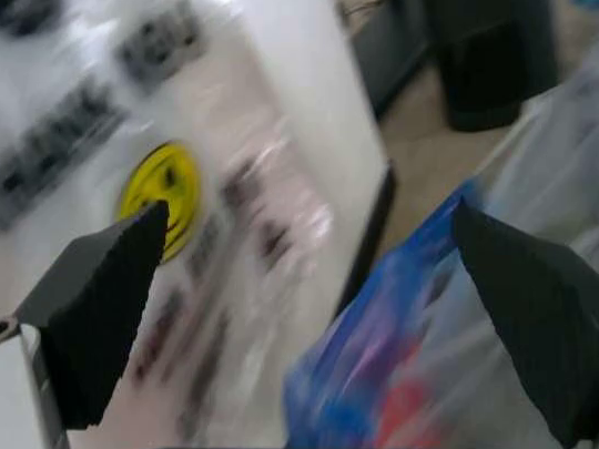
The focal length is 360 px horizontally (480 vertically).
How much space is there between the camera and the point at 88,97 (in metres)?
0.289

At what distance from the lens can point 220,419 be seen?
34.4 centimetres

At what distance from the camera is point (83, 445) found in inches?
9.41

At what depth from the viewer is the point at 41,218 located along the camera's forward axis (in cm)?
24.4

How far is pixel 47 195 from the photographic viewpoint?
25.1 cm

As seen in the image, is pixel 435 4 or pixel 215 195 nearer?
pixel 215 195

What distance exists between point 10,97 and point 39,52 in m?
0.039

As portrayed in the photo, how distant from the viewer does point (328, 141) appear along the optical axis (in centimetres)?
63.4

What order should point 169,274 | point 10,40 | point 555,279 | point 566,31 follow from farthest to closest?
point 566,31 > point 169,274 > point 10,40 > point 555,279

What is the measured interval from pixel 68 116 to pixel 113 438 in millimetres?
188

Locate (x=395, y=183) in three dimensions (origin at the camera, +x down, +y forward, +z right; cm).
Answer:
(-7.0, 82.6, 21.5)

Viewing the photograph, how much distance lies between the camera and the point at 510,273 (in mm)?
106

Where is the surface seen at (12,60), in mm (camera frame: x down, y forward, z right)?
(-90, 248, -209)

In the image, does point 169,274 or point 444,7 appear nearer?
point 169,274

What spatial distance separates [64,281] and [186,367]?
0.266m

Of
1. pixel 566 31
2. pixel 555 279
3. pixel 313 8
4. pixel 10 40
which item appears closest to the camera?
pixel 555 279

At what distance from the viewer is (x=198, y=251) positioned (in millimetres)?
353

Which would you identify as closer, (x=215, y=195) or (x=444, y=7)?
(x=215, y=195)

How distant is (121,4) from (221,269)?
0.208m

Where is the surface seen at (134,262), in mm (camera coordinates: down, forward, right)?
(8, 100, -47)

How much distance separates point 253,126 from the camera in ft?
1.284

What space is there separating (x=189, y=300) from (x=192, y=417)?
77 mm

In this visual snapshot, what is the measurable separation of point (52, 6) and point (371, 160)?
593mm
